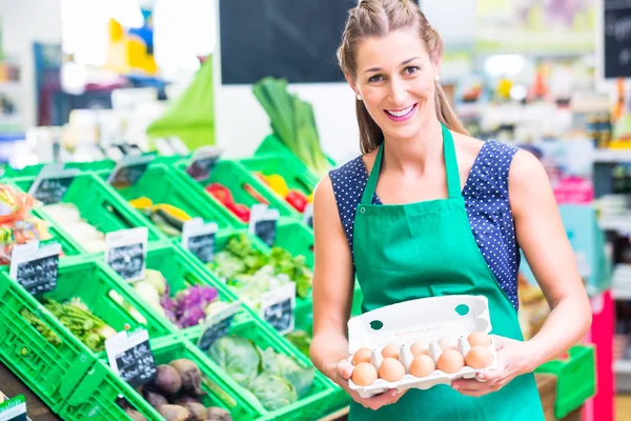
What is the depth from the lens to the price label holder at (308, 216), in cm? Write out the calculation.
Opposite edges: (311, 202), (310, 228)
Actual size parallel to the image plane ≈ 11.5 cm
Apparent size = sqrt((311 - 310)^2 + (228 - 202)^2) = 26 px
Focal length ≈ 900 px
Distance from the camera = focal length * actual size / apparent size = 900 * 11.5 / 26 = 398.1 cm
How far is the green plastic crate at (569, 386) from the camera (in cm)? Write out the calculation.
Opposite edges: (592, 345), (558, 419)
Actual size parallel to the image plane ≈ 33.6 cm
Apparent size = sqrt((592 - 558)^2 + (419 - 345)^2) = 81 px
Distance from the camera = focal length * actual size / apparent size = 900 * 33.6 / 81 = 373.3 cm
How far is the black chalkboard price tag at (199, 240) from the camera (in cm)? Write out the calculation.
Opposite edges: (201, 218), (201, 261)
Actual size parallel to the image plane ≈ 15.8 cm
Apparent size = 261 - 218 = 43 px
Distance from the camera = focal length * actual size / apparent size = 900 * 15.8 / 43 = 330.7 cm
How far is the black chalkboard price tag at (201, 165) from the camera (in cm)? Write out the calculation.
Opposite edges: (214, 146), (195, 180)
Actual size parallel to the image plane ≈ 16.1 cm
Apparent size = sqrt((214 - 195)^2 + (180 - 146)^2) = 39 px
Distance from the camera = focal length * actual size / apparent size = 900 * 16.1 / 39 = 371.5 cm
